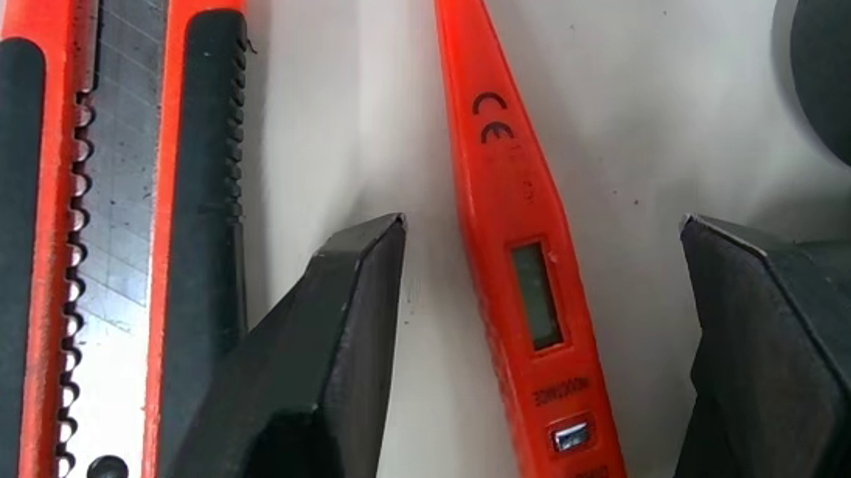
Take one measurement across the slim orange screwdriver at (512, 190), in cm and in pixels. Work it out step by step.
Physical span ≈ 1.6 cm
Opposite edges: (458, 204), (552, 181)
Span in pixels = √((552 − 458)² + (204 − 181)²) = 97 px
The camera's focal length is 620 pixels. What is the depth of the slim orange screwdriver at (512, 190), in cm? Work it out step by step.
Distance from the camera = focal length × physical span / span in pixels = 620 × 1.6 / 97 = 10.2 cm
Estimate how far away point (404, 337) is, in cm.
10.1
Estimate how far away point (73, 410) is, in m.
0.084
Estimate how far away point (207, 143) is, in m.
0.088
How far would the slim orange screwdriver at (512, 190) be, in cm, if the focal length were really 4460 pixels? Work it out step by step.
Distance from the camera = focal length × physical span / span in pixels = 4460 × 1.6 / 97 = 73.6 cm
